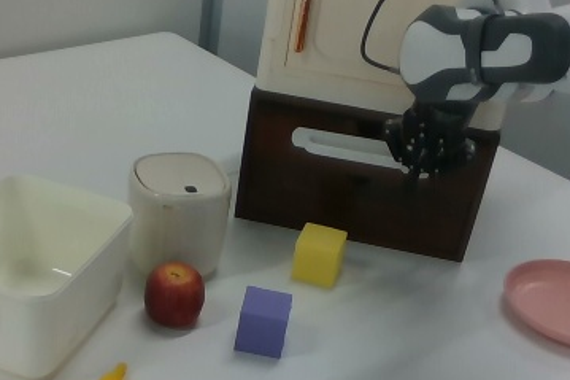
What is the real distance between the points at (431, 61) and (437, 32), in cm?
2.9
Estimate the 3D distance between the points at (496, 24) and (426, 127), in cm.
33.3
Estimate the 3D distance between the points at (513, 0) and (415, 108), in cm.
21.3
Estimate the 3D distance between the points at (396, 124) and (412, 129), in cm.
2.2
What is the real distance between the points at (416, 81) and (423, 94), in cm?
1.7
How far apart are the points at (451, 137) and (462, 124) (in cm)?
3.7
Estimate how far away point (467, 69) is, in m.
0.95
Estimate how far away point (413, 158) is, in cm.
128.0
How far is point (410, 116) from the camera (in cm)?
123.8
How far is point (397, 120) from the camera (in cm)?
125.5
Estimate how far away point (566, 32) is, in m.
0.84
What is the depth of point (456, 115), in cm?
118.7
